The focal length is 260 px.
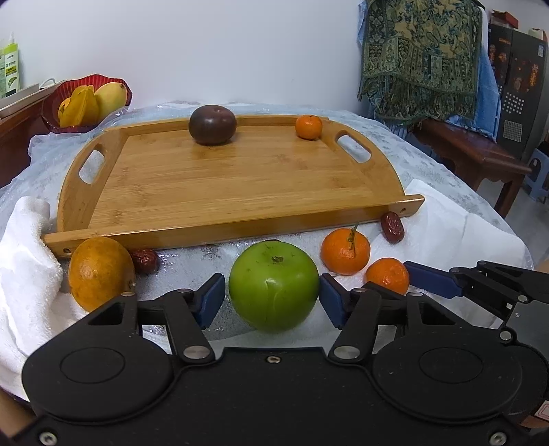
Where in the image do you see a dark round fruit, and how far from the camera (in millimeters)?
(212,125), 307 millimeters

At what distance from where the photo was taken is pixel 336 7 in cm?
58.4

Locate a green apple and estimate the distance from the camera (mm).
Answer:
(273, 286), 124 mm

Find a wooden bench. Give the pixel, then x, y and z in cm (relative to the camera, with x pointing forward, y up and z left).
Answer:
(473, 154), at (50.7, 16.1, -52.9)

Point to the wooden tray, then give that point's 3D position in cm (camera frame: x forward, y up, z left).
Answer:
(240, 182), at (26.4, 3.5, 3.4)

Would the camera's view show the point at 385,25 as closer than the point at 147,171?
No

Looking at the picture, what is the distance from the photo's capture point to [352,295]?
10.3 centimetres

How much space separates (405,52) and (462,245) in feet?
2.203

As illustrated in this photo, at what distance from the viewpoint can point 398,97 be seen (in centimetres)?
66.7

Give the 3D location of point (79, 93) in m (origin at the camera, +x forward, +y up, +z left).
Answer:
(0.323, 0.220, 0.350)

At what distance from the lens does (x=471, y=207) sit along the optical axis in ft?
1.046

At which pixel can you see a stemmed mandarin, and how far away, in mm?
[345,252], 186 mm

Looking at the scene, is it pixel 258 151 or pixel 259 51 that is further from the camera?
pixel 259 51

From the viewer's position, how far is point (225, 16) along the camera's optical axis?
543mm

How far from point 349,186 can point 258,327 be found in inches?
7.87

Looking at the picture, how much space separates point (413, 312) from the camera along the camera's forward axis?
3.05 inches

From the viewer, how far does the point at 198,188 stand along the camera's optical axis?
24.8 cm

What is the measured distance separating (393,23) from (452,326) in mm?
872

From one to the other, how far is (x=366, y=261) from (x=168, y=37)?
727 mm

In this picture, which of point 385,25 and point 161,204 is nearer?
point 161,204

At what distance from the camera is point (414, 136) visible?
28.17 inches

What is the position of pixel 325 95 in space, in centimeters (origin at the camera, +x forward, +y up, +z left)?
(77.2, 39.7, -17.4)
